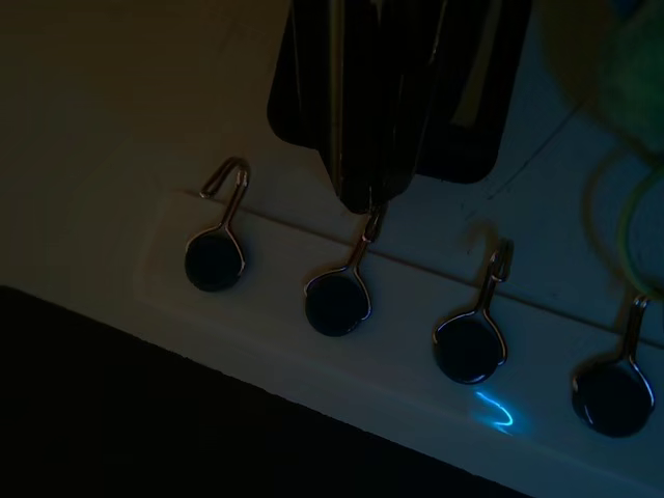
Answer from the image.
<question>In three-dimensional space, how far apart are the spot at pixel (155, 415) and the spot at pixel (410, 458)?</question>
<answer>3.6 inches</answer>
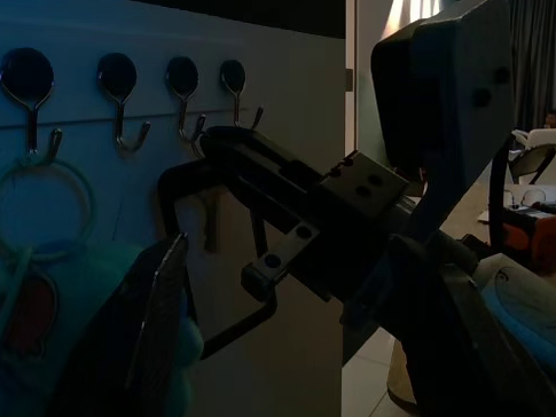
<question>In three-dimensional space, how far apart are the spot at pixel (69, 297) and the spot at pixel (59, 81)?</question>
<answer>3.4 inches</answer>
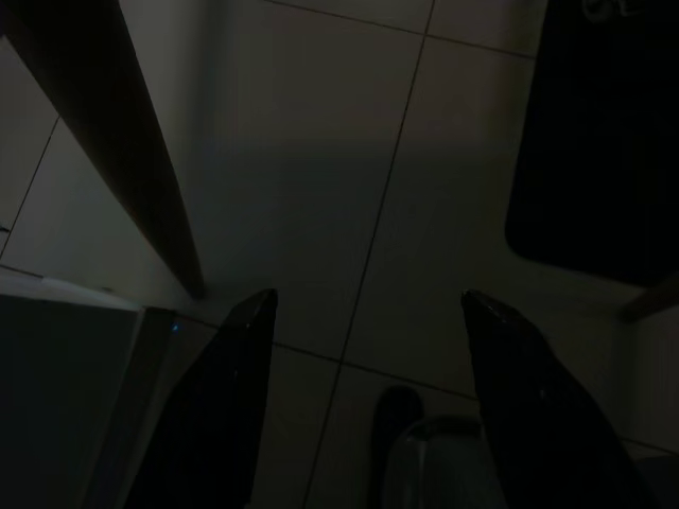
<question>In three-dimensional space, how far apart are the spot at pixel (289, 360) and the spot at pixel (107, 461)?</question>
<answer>10.5 inches</answer>
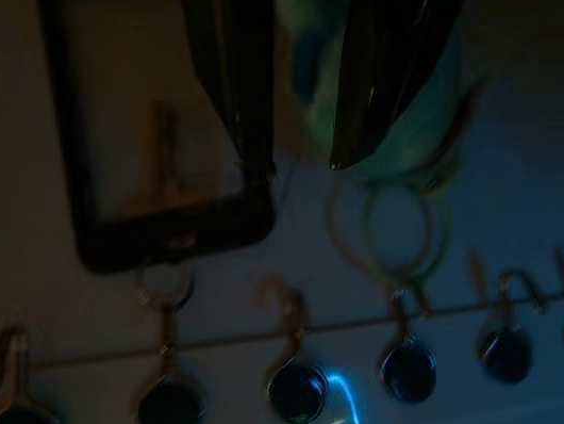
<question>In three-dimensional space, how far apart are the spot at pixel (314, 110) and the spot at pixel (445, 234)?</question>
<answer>3.1 inches</answer>
